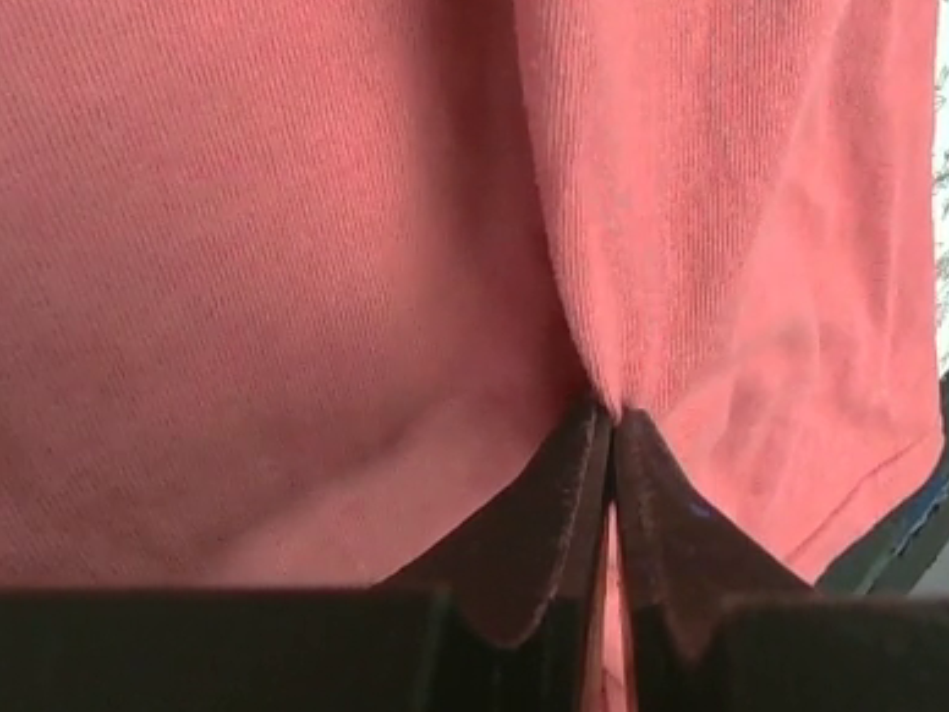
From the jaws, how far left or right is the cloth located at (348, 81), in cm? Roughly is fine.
Left: 3 cm.
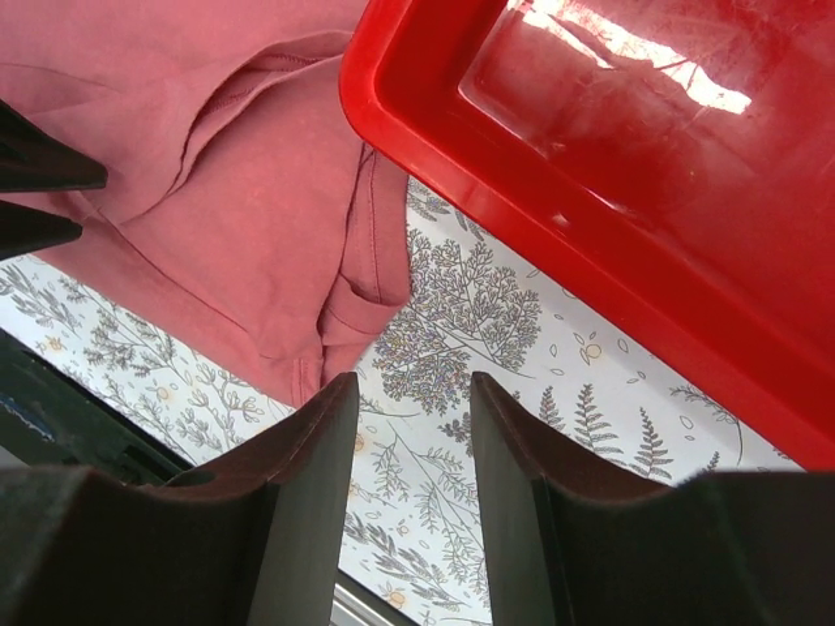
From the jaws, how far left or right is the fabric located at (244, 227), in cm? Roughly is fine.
Left: 10 cm.
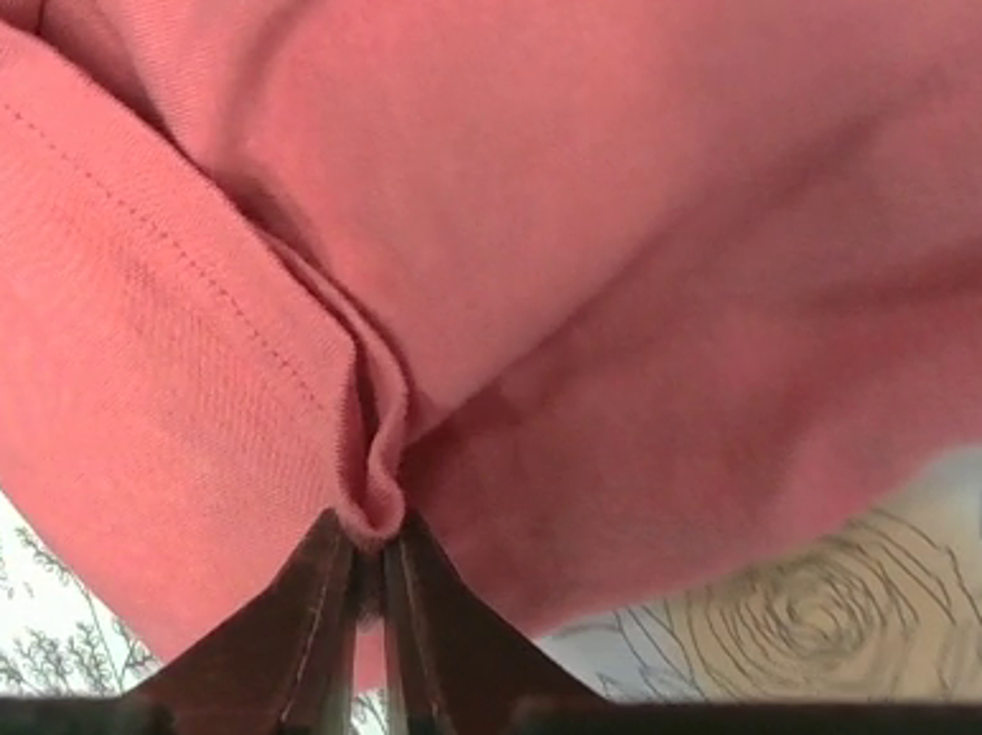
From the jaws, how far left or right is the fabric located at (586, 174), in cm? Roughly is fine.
Right: 3 cm.
